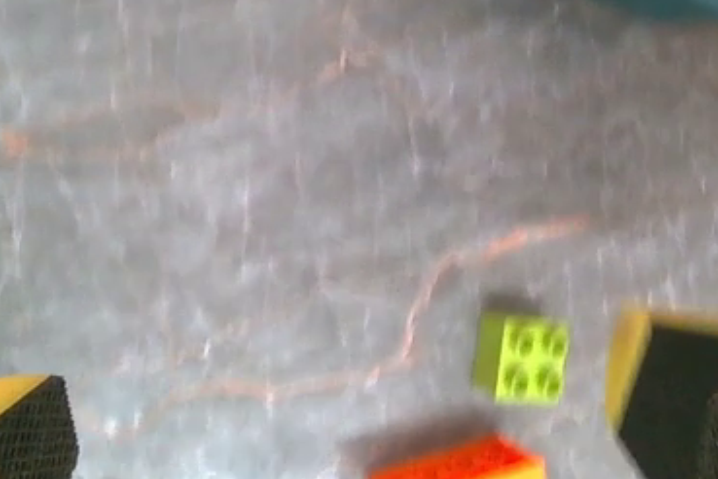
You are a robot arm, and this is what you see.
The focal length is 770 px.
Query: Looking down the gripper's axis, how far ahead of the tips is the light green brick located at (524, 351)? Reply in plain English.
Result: Depth-wise, along the approach, the light green brick located at (524, 351) lies in front of the fingers by 17.0 centimetres.
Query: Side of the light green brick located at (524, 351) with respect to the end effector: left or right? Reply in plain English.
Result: Aligning the TCP with the light green brick located at (524, 351) requires a shift to the right.
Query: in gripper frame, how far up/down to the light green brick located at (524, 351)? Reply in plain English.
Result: In gripper coordinates, the vertical correction needed to align with the light green brick located at (524, 351) is 14.2 centimetres down.
